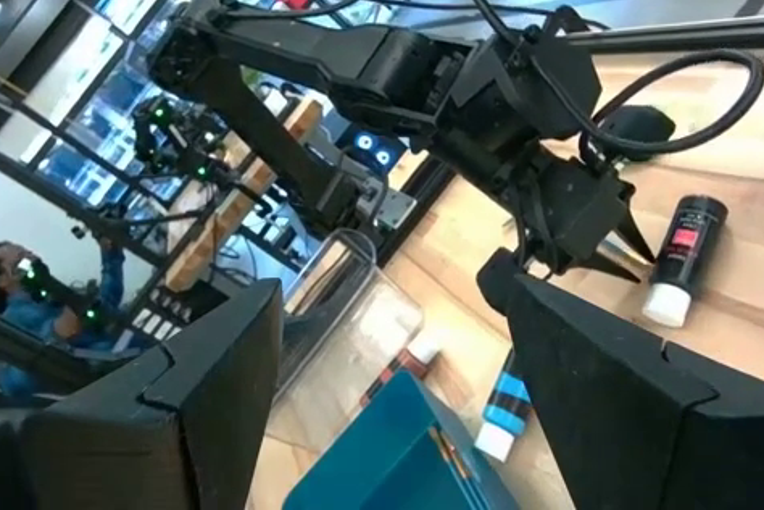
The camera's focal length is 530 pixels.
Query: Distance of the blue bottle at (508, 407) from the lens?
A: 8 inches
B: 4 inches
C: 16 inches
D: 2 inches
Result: C
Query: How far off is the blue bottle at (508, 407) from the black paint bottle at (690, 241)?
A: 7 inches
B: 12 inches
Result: A
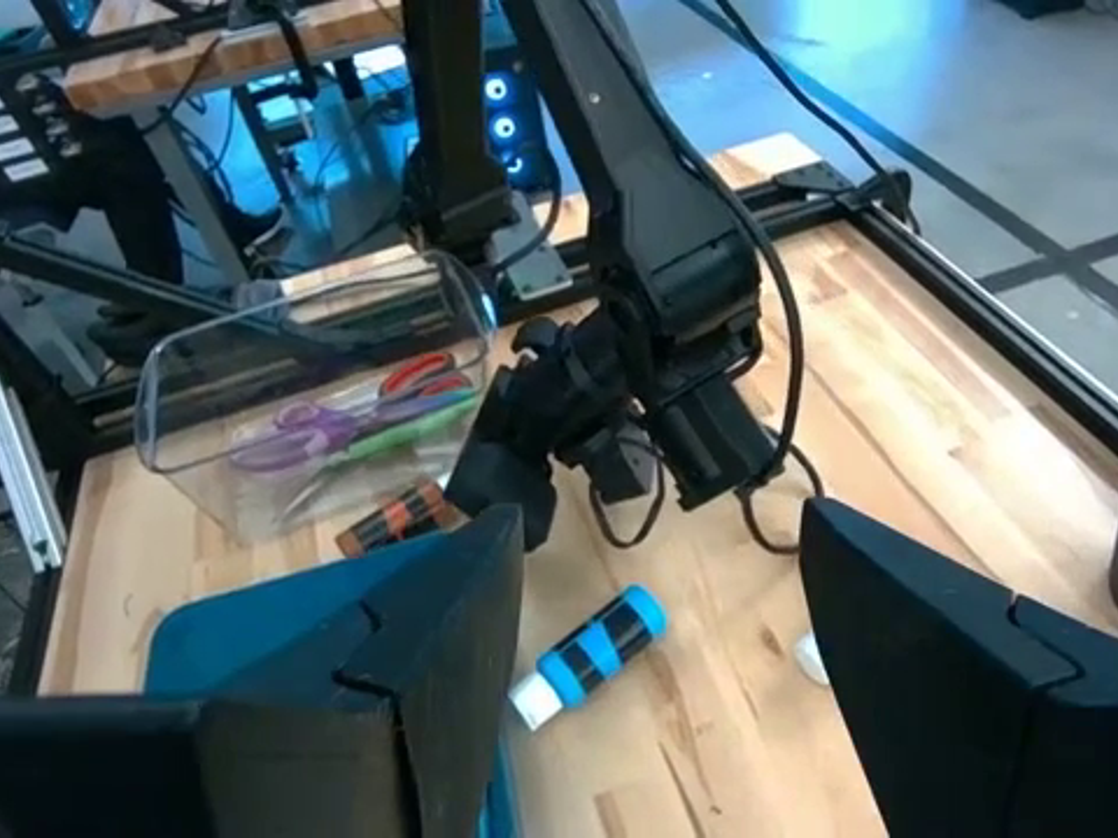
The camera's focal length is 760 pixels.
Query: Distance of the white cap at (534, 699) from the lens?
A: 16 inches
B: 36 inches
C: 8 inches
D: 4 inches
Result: A
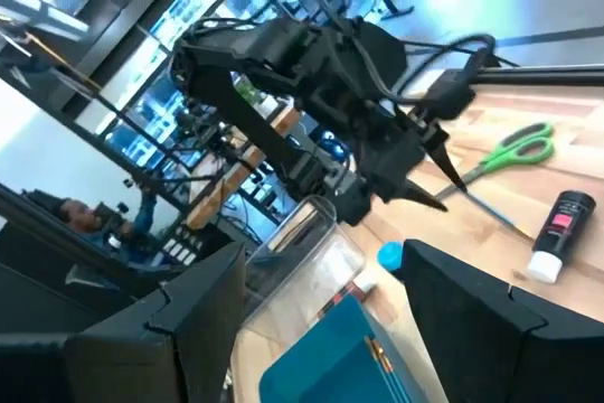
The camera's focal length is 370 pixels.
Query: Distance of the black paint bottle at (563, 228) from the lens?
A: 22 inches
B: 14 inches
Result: B
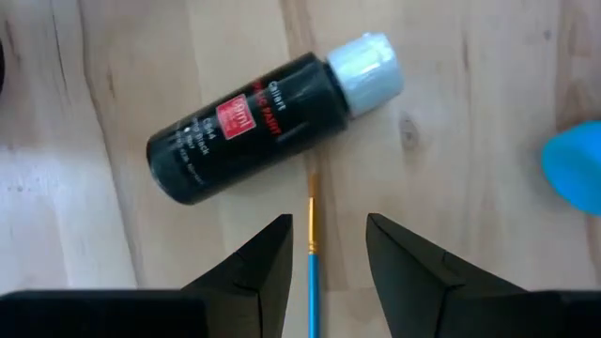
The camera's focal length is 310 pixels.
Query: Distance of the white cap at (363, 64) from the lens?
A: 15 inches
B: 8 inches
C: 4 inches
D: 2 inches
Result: C
